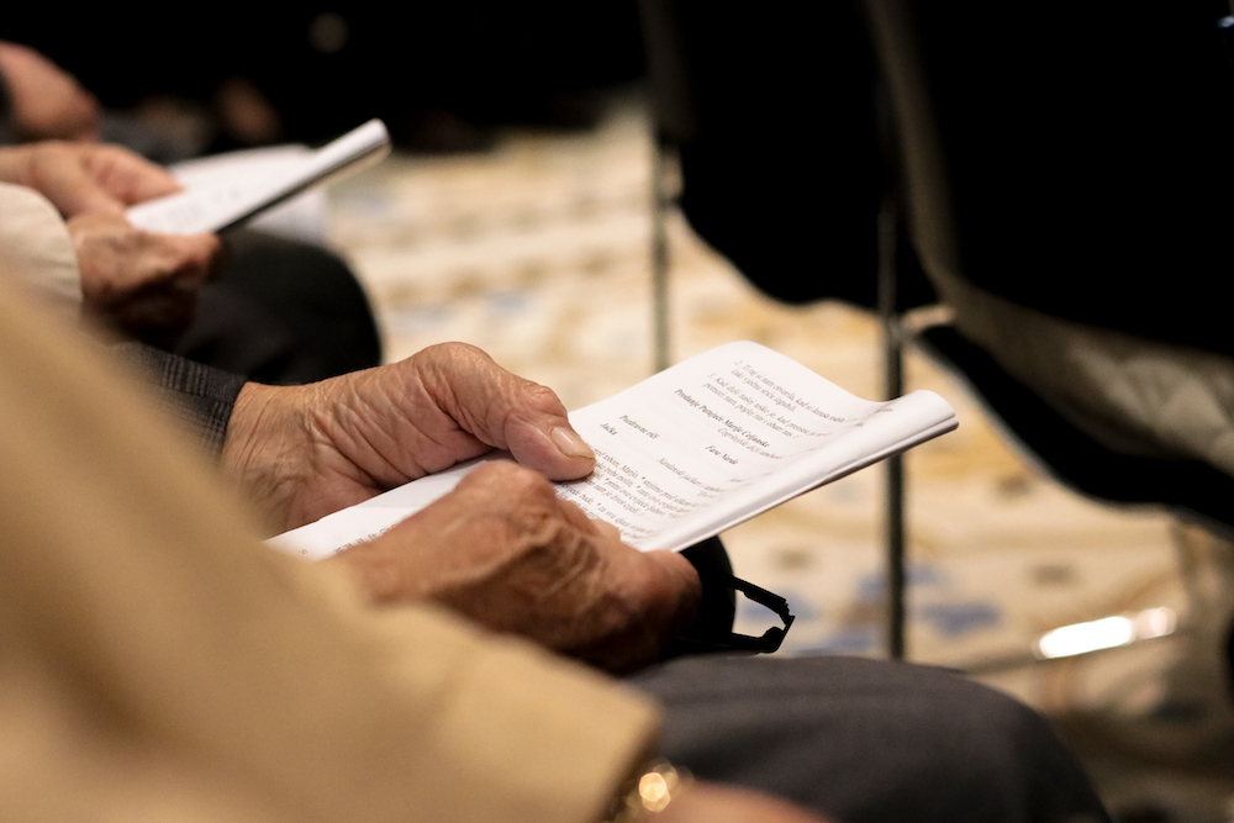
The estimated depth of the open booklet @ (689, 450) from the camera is 648 millimeters.
